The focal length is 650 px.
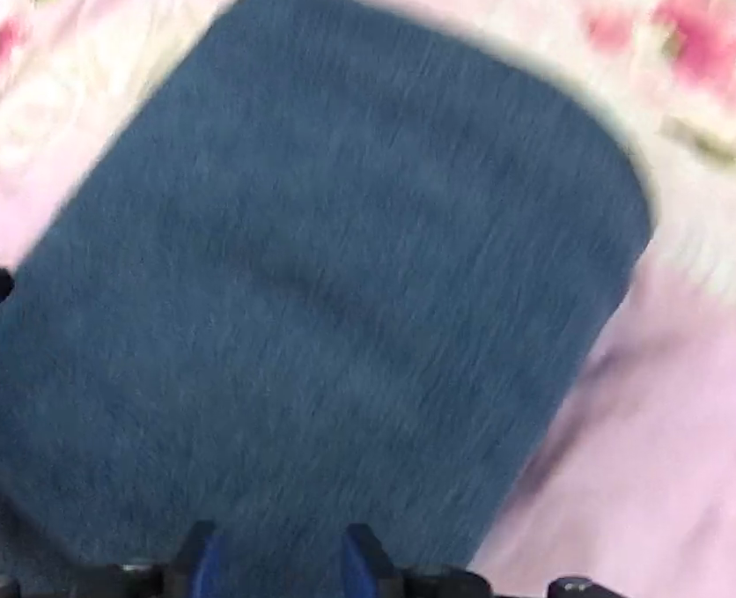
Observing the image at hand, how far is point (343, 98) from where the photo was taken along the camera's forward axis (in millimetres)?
246

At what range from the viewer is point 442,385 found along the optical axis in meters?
0.200

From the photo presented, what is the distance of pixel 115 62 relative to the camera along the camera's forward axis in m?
0.425

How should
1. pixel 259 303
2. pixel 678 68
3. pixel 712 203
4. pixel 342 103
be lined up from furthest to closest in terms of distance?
pixel 678 68 → pixel 712 203 → pixel 342 103 → pixel 259 303

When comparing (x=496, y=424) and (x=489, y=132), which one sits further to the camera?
(x=489, y=132)

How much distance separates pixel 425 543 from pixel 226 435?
2.70 inches

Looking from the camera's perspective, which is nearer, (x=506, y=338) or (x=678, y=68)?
(x=506, y=338)

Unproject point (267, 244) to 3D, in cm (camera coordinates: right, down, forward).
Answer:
(-3.4, -1.9, 22.1)

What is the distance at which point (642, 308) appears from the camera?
25.7 cm

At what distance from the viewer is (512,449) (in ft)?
0.647

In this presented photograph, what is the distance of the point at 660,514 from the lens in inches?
8.53

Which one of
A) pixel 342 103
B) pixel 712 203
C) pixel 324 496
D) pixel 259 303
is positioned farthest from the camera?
pixel 712 203

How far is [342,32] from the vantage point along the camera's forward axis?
25.9 centimetres

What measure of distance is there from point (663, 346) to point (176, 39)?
363mm

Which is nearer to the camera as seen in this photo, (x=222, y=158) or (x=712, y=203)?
(x=222, y=158)

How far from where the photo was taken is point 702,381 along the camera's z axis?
0.239 meters

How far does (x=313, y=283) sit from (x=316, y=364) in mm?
28

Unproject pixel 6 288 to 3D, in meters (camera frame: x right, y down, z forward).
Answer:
(-0.128, -0.007, 0.209)

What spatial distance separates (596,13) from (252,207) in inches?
10.42

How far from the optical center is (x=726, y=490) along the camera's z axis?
0.707 ft

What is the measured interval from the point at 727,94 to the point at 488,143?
18.2 centimetres

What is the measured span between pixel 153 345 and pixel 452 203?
0.366 feet

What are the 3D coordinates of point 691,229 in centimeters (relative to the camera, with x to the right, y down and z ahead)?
(14.9, -3.5, 27.4)
